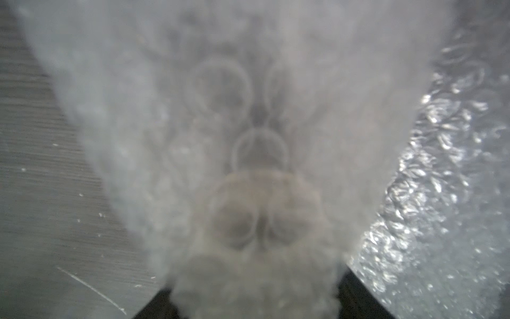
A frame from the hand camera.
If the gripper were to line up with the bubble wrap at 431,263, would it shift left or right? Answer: right
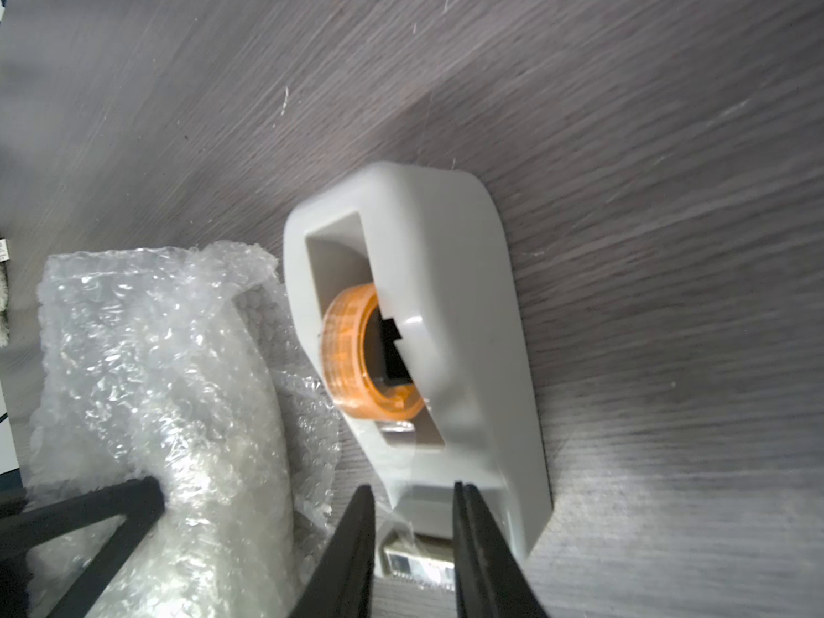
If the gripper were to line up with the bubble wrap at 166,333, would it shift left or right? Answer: left
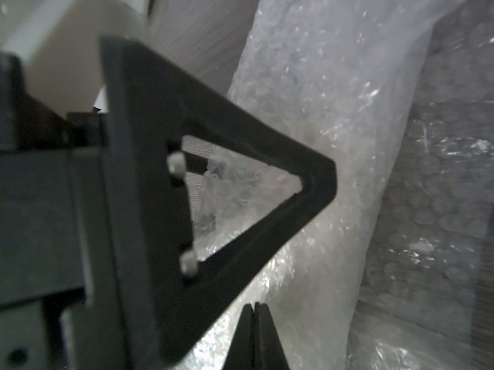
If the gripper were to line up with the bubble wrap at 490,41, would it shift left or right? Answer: right
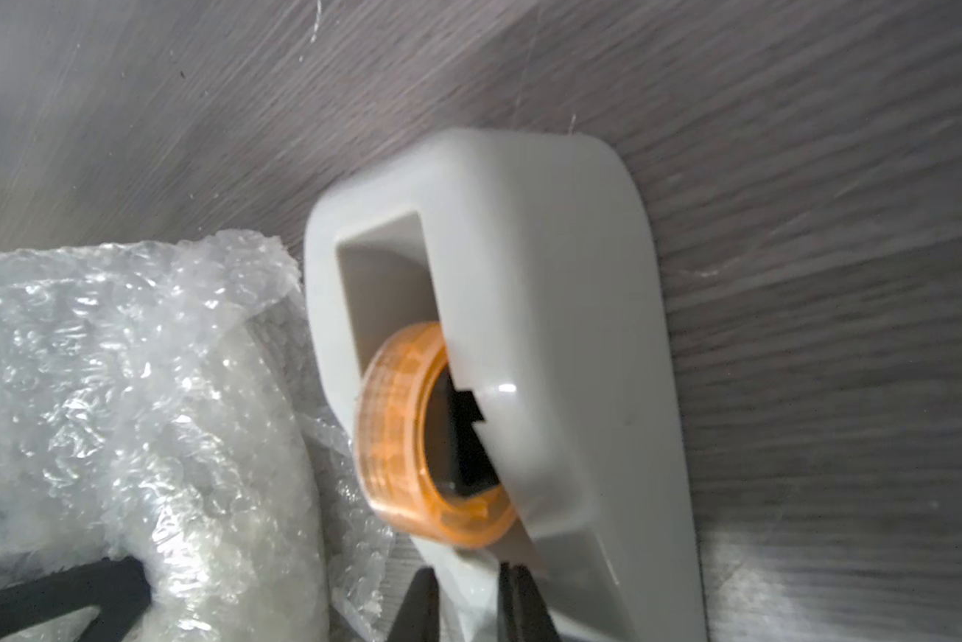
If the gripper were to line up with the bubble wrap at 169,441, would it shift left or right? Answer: left
